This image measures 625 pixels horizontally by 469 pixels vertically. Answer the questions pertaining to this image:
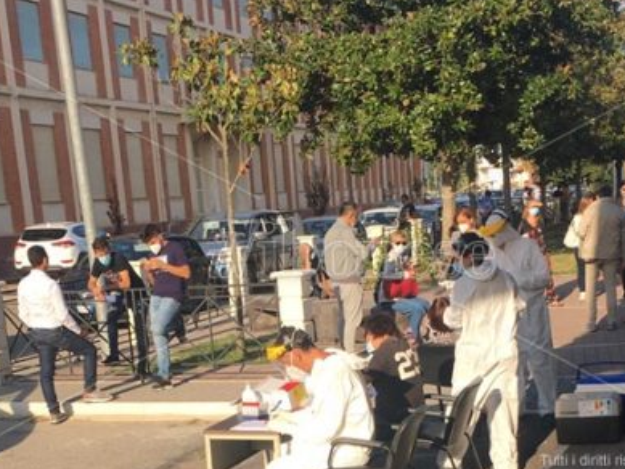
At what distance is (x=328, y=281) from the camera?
30.2 feet

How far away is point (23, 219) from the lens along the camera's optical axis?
2656 cm

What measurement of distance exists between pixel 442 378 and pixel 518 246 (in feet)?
4.22

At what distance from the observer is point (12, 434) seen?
7.77m

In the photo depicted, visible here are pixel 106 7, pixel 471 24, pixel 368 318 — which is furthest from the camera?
pixel 106 7

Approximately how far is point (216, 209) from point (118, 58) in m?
8.63

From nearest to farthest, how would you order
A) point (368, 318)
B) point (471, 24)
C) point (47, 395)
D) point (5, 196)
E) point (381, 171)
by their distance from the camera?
point (368, 318)
point (47, 395)
point (471, 24)
point (5, 196)
point (381, 171)

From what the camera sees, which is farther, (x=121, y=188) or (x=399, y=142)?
(x=121, y=188)

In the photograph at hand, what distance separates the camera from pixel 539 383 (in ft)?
20.8

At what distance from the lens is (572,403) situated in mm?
5679

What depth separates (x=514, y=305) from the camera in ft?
17.4

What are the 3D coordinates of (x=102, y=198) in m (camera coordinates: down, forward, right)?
(-1.33, 30.11, -7.73)

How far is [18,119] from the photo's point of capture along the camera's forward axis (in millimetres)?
26699

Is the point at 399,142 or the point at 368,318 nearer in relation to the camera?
the point at 368,318

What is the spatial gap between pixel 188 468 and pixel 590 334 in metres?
5.79

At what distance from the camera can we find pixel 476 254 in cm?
693

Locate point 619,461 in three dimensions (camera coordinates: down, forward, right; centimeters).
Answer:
(153, 530, 206)

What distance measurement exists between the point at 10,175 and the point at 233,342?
60.2 ft

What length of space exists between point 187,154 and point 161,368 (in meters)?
27.7

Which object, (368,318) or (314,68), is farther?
(314,68)

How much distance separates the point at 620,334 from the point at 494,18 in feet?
29.1

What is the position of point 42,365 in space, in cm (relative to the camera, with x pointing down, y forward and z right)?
(125, 779, -256)

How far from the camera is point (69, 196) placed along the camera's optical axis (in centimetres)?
2887
